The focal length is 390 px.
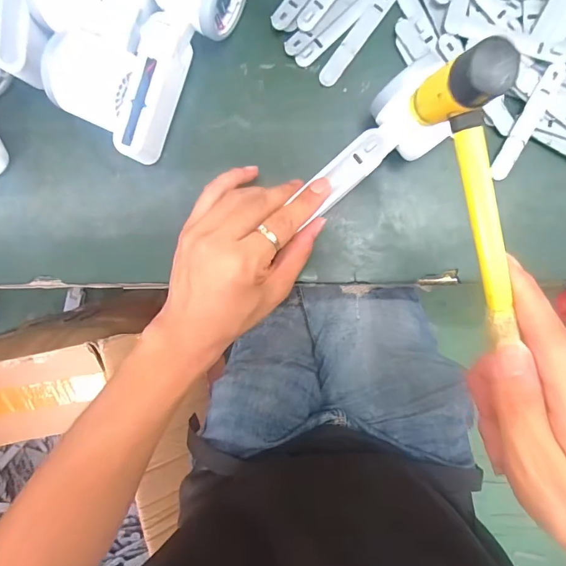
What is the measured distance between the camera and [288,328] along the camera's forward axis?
503mm

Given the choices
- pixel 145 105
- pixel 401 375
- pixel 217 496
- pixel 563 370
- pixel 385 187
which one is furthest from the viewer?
pixel 401 375

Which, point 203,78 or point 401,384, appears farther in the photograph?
point 401,384

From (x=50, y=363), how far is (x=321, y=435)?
1.303 feet

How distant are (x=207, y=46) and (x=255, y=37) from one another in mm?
40

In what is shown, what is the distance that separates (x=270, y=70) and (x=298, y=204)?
13.7 cm

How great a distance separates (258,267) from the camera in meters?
0.262

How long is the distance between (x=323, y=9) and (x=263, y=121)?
98mm

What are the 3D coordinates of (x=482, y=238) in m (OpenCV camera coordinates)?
(0.105, -0.023, 0.205)

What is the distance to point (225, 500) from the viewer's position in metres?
0.368

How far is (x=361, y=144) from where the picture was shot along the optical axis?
28.7 centimetres

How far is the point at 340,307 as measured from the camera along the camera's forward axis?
441mm

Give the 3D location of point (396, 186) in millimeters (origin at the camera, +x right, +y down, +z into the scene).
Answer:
(95, -81, 328)

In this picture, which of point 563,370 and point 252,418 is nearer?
point 563,370

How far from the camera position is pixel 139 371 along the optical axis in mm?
292

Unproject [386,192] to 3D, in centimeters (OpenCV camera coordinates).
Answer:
(8.7, -7.6, 32.9)

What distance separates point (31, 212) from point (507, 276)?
363mm

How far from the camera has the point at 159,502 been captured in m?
0.618

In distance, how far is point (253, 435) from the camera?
1.416 ft

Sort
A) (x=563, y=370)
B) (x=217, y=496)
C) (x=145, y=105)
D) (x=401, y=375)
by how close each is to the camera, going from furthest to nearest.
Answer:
(x=401, y=375) → (x=217, y=496) → (x=145, y=105) → (x=563, y=370)

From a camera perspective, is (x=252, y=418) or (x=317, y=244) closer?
(x=317, y=244)

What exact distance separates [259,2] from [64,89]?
169mm

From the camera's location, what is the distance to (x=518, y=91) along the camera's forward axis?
12.46 inches
